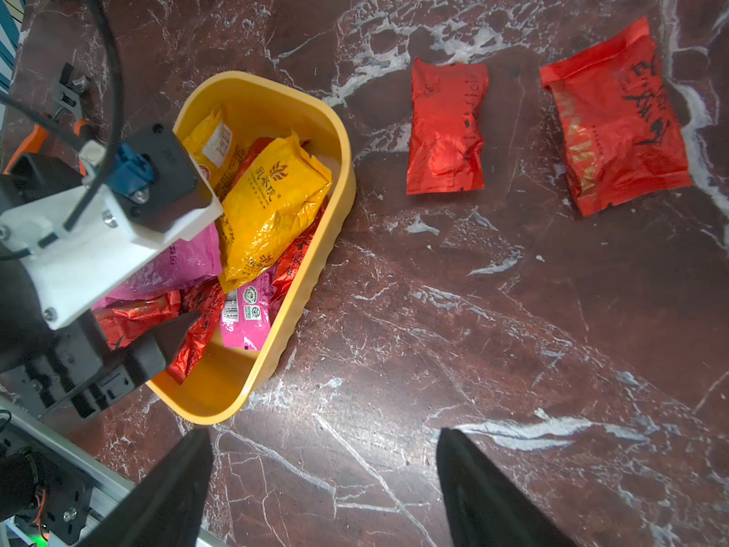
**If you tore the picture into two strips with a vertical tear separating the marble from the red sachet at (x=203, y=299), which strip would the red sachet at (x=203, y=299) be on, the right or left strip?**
Left.

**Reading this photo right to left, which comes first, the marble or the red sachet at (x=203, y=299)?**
The marble.

